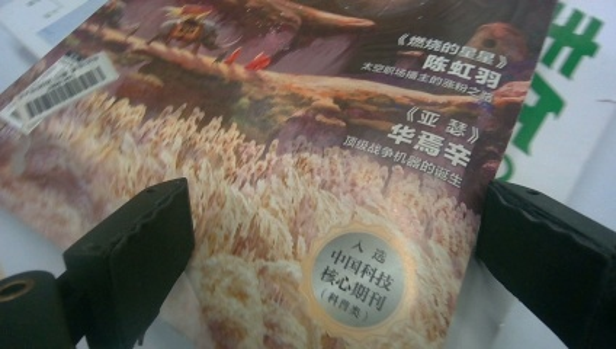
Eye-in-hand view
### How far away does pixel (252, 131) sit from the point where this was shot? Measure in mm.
102 mm

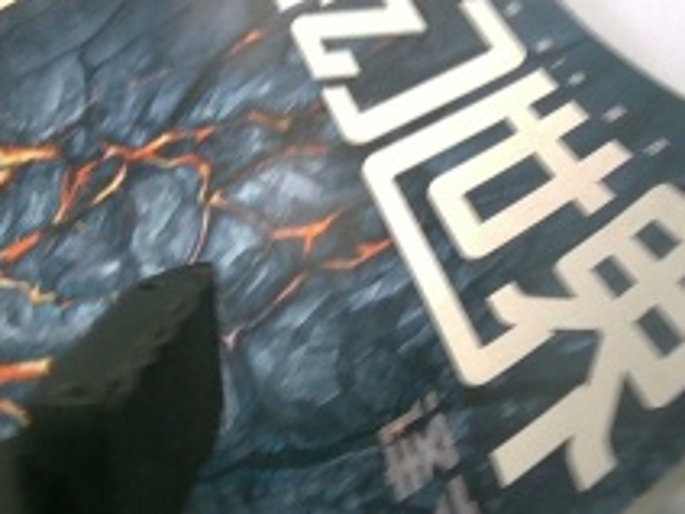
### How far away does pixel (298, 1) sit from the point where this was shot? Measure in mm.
168 mm

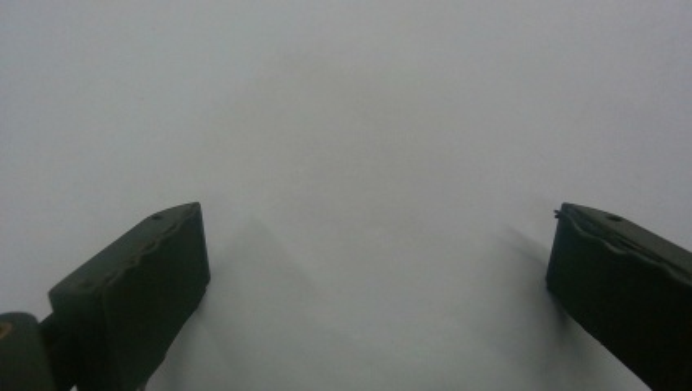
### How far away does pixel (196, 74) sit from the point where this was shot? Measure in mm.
129 mm

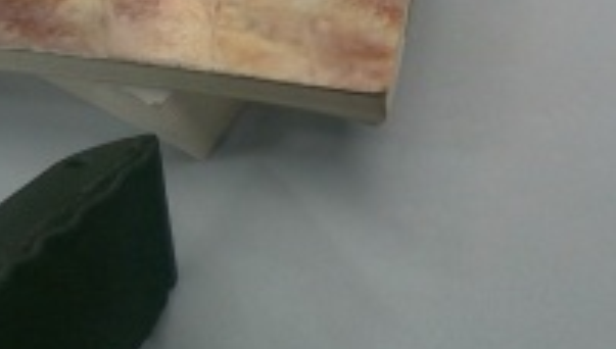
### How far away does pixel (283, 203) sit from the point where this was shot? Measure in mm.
105 mm

